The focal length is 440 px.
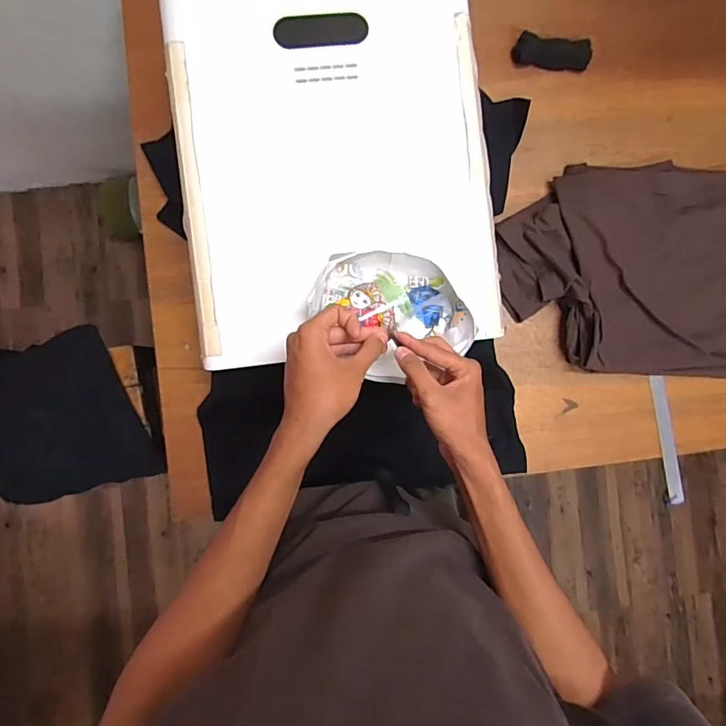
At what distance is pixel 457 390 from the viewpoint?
0.435 m

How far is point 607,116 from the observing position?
779mm

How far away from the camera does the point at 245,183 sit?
579 mm

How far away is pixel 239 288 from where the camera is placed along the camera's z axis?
22.90 inches

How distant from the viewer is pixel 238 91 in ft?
1.881

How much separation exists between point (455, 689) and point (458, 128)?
60.2 centimetres

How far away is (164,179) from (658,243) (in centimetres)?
83.7

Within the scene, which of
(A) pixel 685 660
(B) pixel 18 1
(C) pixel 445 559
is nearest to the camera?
(C) pixel 445 559

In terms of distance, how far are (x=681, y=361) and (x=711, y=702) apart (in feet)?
5.594

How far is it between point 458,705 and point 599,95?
3.026ft

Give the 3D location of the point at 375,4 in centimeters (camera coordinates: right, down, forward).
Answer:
(1.6, -47.3, 58.4)

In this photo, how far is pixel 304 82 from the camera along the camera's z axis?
57.9 cm

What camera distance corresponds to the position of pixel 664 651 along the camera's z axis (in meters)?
1.584

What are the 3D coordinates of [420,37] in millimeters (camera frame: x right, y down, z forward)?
(76, -430, 585)

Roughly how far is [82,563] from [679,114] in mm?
2011

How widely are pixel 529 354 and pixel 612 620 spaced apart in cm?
137.0

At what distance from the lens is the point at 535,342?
0.776m

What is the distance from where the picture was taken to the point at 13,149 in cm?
157.9

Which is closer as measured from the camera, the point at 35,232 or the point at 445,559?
the point at 445,559

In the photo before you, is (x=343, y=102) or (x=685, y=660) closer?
(x=343, y=102)

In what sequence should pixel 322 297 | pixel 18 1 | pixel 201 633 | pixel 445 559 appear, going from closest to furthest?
pixel 201 633
pixel 445 559
pixel 322 297
pixel 18 1

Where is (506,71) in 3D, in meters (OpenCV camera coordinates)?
(0.247, -0.503, 0.764)

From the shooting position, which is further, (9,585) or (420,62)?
(9,585)
